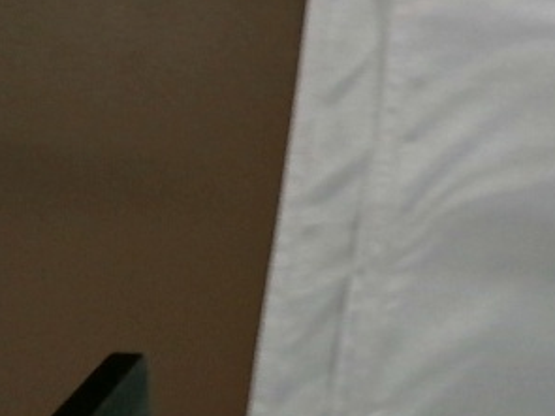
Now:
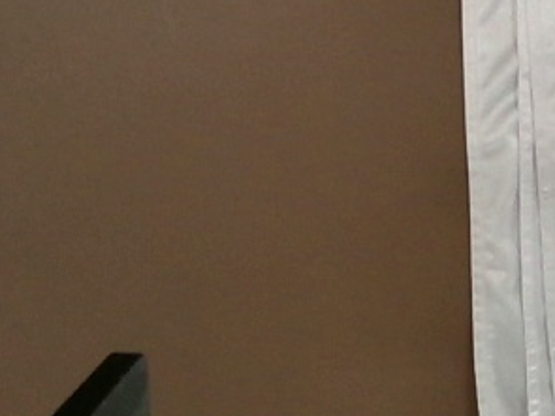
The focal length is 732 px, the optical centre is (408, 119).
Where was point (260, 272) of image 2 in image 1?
out of view
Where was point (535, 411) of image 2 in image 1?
out of view
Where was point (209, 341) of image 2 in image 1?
out of view
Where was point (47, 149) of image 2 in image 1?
out of view
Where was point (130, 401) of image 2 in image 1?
on the gripper
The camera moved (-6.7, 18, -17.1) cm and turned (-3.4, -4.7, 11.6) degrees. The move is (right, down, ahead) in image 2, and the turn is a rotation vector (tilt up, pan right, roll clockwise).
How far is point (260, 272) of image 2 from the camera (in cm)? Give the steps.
In image 1: out of view, so can't triangulate
Depth ≈ 60.2 cm
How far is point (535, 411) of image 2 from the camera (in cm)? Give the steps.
In image 1: out of view, so can't triangulate
Depth ≈ 61.7 cm
